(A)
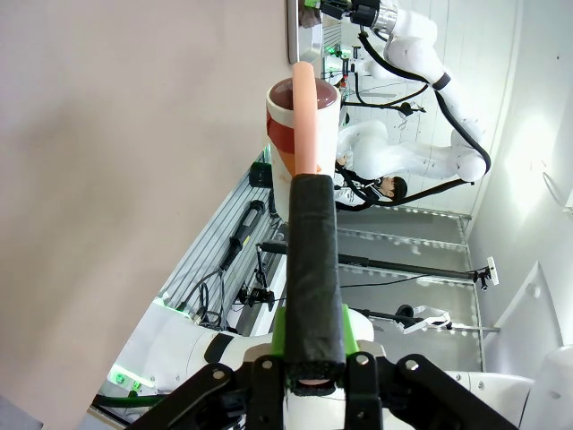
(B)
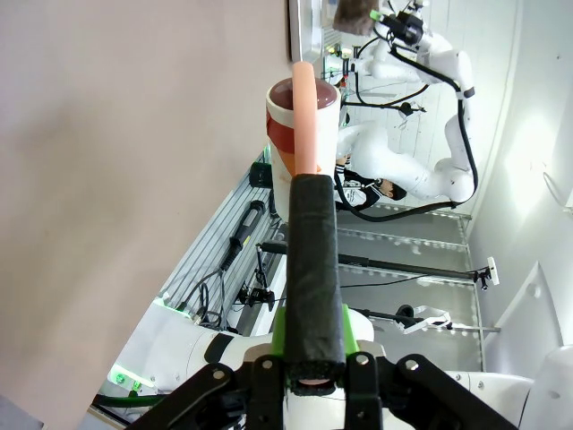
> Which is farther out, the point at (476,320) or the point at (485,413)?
The point at (476,320).
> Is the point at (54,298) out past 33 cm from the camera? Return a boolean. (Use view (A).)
False
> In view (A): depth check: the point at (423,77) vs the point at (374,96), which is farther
The point at (374,96).
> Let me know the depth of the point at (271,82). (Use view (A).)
62.2 cm.
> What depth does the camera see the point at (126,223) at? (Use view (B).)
28.7 cm.
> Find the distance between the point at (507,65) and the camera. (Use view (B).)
279.8 cm.
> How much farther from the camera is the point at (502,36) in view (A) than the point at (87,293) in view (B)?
237.0 cm.
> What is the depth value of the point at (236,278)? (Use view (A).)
96.6 cm.
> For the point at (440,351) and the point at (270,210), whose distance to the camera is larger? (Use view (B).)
The point at (440,351).
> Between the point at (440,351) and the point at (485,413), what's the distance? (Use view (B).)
334.0 cm.
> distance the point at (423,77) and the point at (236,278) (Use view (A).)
76.9 cm.
